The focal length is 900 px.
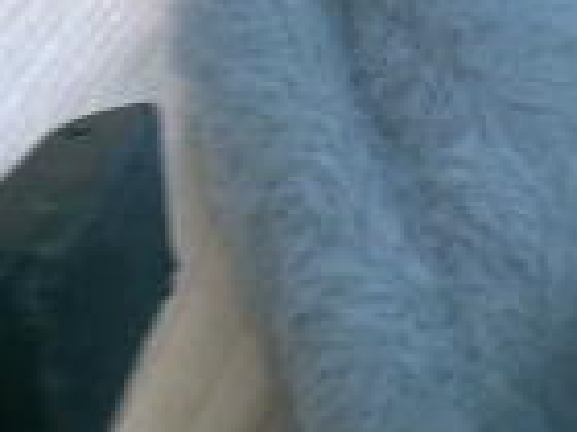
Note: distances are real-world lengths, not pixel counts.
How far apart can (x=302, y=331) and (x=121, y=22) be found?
0.08 meters

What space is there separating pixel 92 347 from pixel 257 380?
0.08 m

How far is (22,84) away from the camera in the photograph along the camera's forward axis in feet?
0.55

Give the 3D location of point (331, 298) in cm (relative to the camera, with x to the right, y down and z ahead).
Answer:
(0.6, 1.1, 11.9)

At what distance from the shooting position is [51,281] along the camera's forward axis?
72 millimetres

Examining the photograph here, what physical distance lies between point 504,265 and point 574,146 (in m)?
0.02

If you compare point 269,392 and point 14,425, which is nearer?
point 14,425

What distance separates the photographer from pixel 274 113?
0.14 metres

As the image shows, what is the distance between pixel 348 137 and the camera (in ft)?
0.43

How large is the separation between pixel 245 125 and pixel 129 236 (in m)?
0.06

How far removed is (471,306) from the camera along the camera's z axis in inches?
4.36

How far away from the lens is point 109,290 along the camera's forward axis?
0.272 feet

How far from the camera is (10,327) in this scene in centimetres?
7.1

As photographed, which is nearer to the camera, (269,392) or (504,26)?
(504,26)

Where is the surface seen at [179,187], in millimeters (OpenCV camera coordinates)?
(-19, -5, 164)

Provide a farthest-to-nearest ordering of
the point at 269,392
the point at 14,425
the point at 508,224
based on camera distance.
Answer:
the point at 269,392 > the point at 508,224 > the point at 14,425

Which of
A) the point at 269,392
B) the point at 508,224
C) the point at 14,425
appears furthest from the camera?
the point at 269,392

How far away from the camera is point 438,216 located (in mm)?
119

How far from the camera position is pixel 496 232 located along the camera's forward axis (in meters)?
0.11

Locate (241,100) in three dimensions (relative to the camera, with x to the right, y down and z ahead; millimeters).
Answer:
(-7, -18, 144)

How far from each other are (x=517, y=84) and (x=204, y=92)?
0.06m

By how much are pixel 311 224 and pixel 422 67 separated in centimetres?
2.8

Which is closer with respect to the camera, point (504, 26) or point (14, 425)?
point (14, 425)
